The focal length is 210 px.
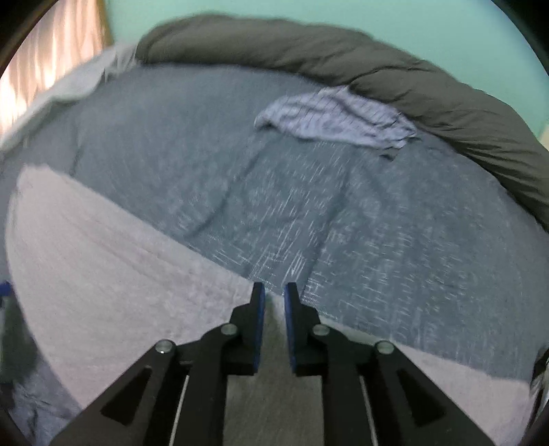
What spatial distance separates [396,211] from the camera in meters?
0.229

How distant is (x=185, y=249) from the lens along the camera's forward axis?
15.8 cm

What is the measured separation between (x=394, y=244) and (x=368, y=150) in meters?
0.175

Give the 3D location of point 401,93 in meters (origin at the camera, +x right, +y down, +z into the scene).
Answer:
(0.309, -0.347, 0.360)

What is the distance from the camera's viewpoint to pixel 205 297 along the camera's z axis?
0.141 m

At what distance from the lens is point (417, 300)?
16.9 centimetres

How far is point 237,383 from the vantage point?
0.365 feet

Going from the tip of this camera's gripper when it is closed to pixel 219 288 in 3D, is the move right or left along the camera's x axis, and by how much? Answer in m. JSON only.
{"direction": "left", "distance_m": 0.040}

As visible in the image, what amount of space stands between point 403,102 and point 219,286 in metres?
0.555

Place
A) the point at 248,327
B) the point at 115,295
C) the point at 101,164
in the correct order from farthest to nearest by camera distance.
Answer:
the point at 101,164, the point at 115,295, the point at 248,327

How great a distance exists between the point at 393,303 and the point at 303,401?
0.118 meters

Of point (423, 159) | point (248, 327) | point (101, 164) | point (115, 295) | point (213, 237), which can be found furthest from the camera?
point (423, 159)

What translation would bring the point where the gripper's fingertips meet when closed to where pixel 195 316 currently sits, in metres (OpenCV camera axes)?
(-0.056, 0.020, 0.004)

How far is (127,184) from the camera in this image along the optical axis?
0.716 ft

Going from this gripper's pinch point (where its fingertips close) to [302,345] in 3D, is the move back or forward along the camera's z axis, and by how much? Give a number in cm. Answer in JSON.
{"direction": "back", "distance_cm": 5.4}

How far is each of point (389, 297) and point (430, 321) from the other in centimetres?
5.7

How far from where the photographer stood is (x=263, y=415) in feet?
0.329

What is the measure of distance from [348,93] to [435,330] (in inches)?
18.51

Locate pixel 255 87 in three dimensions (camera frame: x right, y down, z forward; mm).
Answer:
(-43, -330, 386)

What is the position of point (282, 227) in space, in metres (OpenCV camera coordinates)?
(0.007, -0.008, 0.204)

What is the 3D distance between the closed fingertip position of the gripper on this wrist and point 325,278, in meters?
0.065

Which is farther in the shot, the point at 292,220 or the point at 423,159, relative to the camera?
the point at 423,159

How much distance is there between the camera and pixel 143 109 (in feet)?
1.084

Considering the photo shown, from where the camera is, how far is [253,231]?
0.651 ft

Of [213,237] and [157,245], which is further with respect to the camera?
[213,237]

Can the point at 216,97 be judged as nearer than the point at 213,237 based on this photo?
No

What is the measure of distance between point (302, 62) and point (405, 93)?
0.272m
